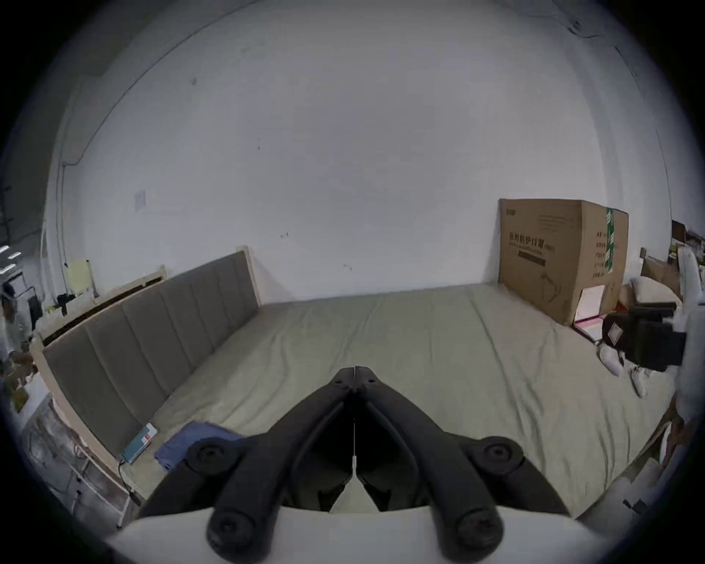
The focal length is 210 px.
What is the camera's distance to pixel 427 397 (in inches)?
17.65

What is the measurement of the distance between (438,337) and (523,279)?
0.63m

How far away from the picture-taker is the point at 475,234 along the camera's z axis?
3.405 feet

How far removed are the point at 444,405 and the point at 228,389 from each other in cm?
61.8

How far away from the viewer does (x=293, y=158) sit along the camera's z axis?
0.97 meters

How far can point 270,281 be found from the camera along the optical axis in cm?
121.6

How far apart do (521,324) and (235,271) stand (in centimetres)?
135.8

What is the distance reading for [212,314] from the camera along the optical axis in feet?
2.58

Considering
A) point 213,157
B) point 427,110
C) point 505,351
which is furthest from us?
point 213,157

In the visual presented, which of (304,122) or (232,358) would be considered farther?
(304,122)

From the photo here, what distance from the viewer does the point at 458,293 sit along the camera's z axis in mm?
1005

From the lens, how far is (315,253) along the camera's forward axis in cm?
114.3

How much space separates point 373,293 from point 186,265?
1.36 metres

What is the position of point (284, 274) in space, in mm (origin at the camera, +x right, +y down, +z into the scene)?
(-407, -53, 1194)

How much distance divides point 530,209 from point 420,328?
0.79 meters

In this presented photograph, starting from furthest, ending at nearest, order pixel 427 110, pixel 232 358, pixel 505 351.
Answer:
1. pixel 427 110
2. pixel 232 358
3. pixel 505 351

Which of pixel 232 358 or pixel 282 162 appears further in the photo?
pixel 282 162

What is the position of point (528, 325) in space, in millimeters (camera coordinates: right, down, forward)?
(689, 165, 618)

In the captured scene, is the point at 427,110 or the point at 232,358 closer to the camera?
the point at 232,358

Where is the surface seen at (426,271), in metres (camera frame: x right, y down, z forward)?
(0.412, -0.064, 1.124)

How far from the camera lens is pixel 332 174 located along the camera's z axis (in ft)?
3.27

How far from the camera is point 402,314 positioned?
894 mm

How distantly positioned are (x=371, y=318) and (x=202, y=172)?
137.5cm
